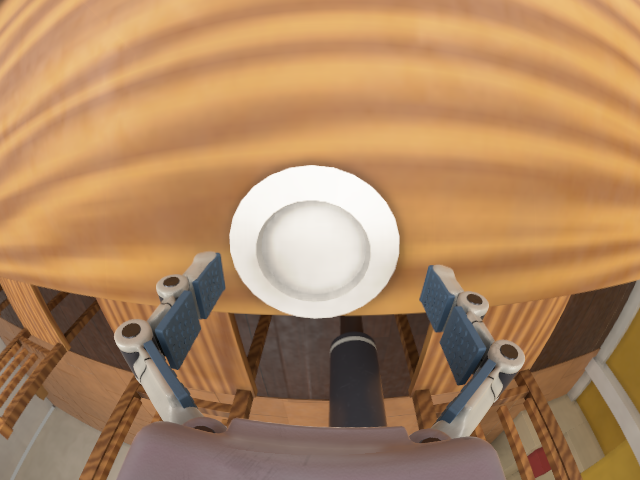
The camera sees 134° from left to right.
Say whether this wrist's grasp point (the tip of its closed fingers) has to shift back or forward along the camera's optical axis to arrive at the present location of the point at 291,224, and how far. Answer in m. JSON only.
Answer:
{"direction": "forward", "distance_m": 0.019}

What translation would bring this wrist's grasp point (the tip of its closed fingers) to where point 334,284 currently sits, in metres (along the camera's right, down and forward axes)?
(0.007, 0.009, 0.036)

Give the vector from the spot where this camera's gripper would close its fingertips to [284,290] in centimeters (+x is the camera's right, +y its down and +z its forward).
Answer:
(-2.5, 1.3, 3.5)

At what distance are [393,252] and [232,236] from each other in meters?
0.10

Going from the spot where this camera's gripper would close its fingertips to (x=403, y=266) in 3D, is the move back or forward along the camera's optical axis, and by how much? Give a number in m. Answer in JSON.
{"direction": "forward", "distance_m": 0.031}

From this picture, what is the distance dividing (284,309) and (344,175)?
0.323 feet

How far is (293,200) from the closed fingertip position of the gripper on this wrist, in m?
0.04

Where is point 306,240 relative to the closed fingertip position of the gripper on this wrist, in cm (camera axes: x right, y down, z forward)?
(-1.0, -1.9, 2.3)

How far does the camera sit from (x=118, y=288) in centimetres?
19.1

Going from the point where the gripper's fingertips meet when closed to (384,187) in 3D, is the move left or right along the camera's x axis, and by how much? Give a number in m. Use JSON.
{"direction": "right", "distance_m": 0.034}

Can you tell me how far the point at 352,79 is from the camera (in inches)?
4.87

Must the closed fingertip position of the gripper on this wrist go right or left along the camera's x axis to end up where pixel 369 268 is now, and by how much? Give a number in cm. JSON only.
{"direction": "right", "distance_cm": 2.8}

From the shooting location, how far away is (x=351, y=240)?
16.1 cm

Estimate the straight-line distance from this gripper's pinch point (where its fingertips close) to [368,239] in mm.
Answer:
35

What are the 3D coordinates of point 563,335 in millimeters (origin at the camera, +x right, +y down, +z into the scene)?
(1616, 634, 1229)

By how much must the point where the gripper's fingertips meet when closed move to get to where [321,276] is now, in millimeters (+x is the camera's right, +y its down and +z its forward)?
(-1, 4, 34)

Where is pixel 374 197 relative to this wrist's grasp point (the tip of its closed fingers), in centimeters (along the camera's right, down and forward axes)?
(2.8, -4.2, 0.7)

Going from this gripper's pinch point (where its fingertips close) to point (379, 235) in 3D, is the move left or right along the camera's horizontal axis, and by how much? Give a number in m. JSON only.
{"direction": "right", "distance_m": 0.032}

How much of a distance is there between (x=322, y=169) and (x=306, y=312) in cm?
9.6

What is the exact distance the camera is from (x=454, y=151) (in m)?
0.14
